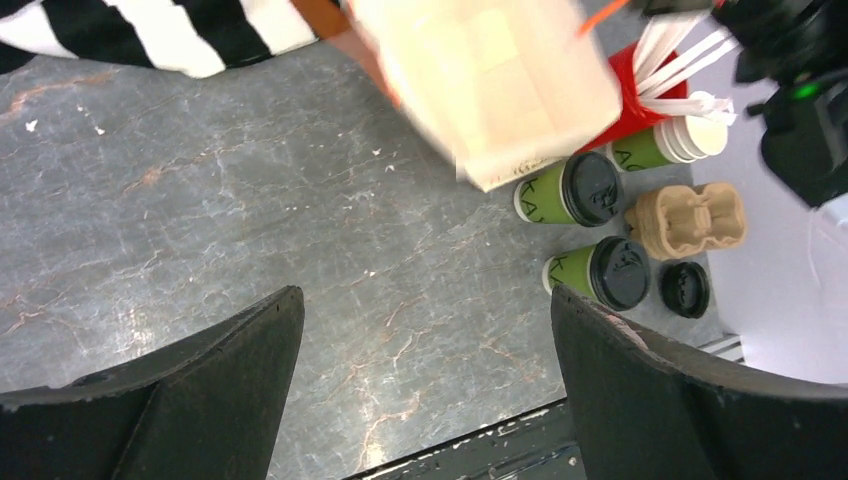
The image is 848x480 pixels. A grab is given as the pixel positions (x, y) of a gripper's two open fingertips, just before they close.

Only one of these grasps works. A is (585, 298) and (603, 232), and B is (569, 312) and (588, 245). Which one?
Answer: A

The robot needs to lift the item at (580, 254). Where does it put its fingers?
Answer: [[595, 304], [607, 235]]

